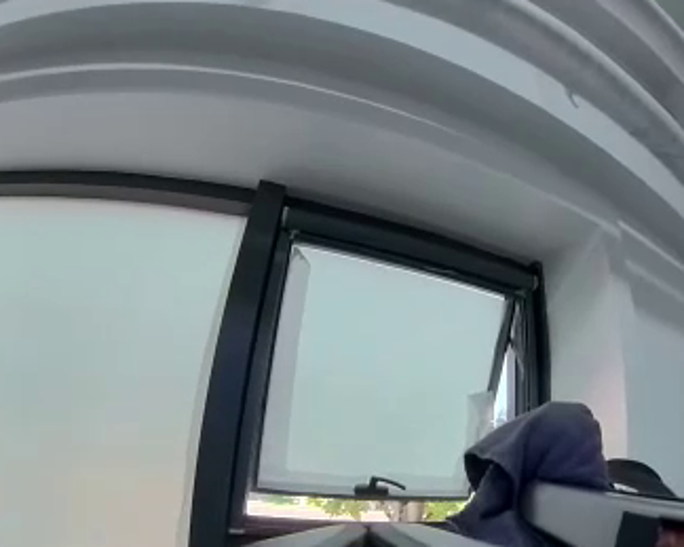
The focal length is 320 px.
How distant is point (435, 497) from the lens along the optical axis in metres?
0.901

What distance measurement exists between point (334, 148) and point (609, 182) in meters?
0.841

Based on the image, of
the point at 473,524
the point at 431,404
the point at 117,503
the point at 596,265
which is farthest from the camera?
the point at 431,404

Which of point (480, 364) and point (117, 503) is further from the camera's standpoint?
point (480, 364)

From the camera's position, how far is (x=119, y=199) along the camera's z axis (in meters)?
0.923

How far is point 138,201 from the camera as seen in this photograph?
3.063ft

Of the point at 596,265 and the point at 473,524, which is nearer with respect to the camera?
the point at 473,524

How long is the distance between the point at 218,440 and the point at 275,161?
2.250ft

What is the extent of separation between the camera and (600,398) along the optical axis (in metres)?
0.647

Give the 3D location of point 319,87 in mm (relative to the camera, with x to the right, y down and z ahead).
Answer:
(-54, -427, 730)

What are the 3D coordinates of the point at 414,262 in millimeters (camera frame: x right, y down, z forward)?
(211, -36, 937)

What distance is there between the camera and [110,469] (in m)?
0.653

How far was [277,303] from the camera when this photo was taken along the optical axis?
799 mm

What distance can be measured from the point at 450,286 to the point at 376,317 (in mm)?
294

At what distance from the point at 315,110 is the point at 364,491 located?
42.58 inches

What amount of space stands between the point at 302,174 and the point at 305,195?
3.05 inches

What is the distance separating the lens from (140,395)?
29.24 inches

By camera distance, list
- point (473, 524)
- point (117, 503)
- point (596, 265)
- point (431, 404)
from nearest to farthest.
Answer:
point (473, 524), point (117, 503), point (596, 265), point (431, 404)

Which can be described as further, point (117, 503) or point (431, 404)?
point (431, 404)

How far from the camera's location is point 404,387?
980 mm

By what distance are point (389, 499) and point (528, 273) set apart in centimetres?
92.2

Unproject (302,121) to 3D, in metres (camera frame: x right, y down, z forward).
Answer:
(-0.090, -0.348, 0.739)

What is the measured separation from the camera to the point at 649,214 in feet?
2.888
